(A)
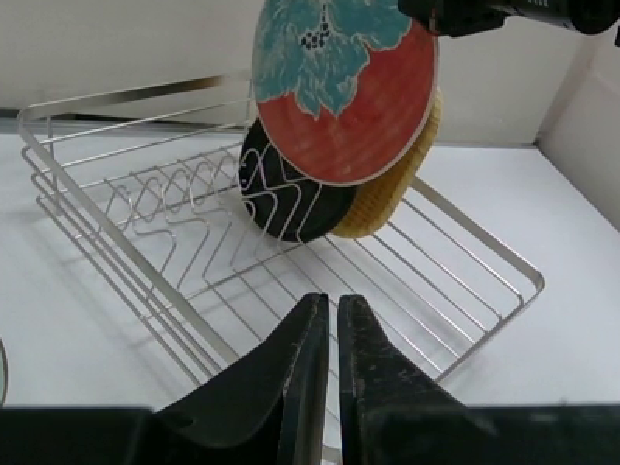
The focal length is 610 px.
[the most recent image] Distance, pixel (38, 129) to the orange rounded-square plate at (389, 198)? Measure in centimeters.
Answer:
40 cm
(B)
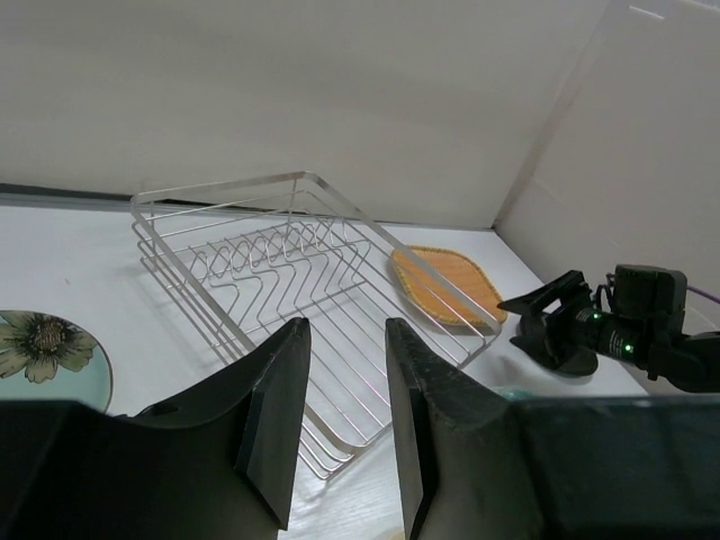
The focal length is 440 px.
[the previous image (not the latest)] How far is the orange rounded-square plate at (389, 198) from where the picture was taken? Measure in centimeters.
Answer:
60 cm
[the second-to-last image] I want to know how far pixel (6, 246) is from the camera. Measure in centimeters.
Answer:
55 cm
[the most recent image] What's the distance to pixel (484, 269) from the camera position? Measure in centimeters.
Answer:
93 cm
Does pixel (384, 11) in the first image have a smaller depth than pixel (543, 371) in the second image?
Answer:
Yes
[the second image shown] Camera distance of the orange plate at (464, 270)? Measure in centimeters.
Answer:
85 cm
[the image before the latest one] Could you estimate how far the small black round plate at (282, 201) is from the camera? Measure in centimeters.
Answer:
63 cm
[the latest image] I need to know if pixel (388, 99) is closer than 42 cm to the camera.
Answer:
No
